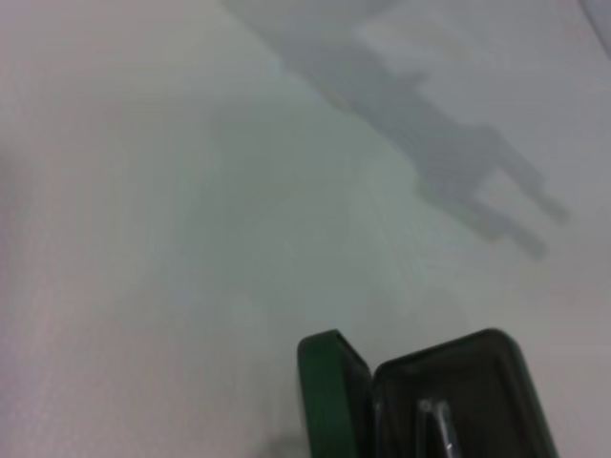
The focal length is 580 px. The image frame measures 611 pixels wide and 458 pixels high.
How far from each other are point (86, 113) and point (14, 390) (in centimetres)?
14.6

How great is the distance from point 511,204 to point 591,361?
10.9 centimetres

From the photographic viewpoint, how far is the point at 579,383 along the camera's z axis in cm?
31.7

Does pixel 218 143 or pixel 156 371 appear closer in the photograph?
pixel 156 371

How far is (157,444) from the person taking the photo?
22.8 centimetres

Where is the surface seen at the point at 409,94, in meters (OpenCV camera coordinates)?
(0.069, -0.096, 0.411)

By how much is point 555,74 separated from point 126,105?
0.368 m

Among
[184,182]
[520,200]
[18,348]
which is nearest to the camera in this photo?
[18,348]

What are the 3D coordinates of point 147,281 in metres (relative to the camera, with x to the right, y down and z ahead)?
(-0.075, 0.024, 0.265)

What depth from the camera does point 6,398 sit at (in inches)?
8.66

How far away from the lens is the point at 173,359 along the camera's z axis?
0.248 meters

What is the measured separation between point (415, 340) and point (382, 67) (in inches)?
8.35

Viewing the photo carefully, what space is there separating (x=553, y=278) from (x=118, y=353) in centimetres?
25.7

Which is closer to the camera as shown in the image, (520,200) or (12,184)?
(12,184)

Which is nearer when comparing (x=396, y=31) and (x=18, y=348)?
(x=18, y=348)

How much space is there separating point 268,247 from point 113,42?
15.4 centimetres

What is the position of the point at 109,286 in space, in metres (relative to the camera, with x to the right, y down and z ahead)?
(-0.090, 0.025, 0.258)

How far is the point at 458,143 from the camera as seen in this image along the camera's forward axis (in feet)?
1.315

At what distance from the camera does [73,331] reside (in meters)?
0.242

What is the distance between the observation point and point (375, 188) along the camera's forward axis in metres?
0.348

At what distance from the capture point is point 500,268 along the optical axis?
1.139ft

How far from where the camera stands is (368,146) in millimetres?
366

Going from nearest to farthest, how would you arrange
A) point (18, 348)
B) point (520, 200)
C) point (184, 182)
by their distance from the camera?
point (18, 348)
point (184, 182)
point (520, 200)
